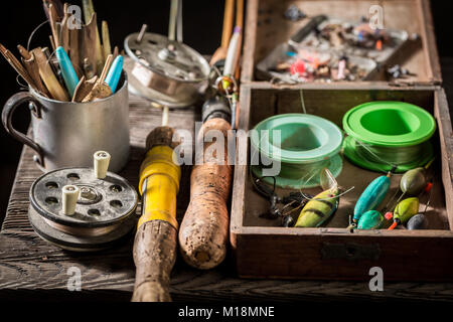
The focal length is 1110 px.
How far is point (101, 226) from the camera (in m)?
0.897
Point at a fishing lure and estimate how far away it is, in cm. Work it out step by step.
Pixel: (320, 203)
Opposite edges: (306, 226), (334, 178)
Size in pixels = √((334 − 306)² + (226 − 178)²) = 56 px
True size ≈ 4.7 cm
Depth = focal length × true size / size in pixels = 1110 × 4.7 / 56 = 93.2 cm
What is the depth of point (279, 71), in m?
1.137
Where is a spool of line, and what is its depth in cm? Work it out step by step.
Pixel: (296, 149)
Opposite edges: (251, 149), (339, 149)
Size in pixels = 339 − 251 = 88 px
True size ≈ 8.1 cm
Depth = focal length × true size / size in pixels = 1110 × 8.1 / 88 = 102.2 cm
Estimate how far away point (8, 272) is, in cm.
90.4
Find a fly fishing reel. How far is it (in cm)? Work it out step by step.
Pixel: (83, 206)
Opposite edges: (29, 209), (137, 202)
Size in pixels = √((137 − 29)² + (209 − 202)²) = 108 px
True size ≈ 8.9 cm
Depth = focal length × true size / size in pixels = 1110 × 8.9 / 108 = 91.5 cm
